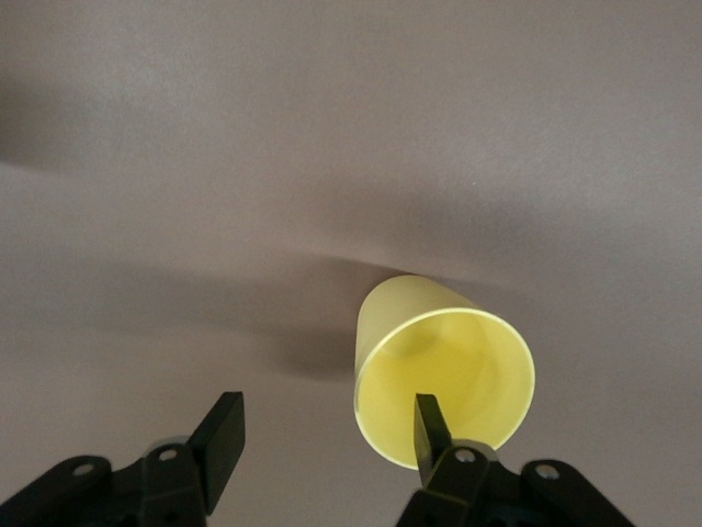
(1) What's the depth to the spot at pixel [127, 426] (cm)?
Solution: 25.3 cm
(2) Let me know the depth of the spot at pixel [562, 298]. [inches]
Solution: 10.0 in
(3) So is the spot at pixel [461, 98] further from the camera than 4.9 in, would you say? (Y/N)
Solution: Y
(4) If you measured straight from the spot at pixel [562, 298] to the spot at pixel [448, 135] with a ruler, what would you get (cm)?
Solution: 12.0 cm
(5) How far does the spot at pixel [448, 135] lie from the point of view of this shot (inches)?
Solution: 8.8 in
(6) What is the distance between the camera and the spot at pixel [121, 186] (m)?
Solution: 0.217 m
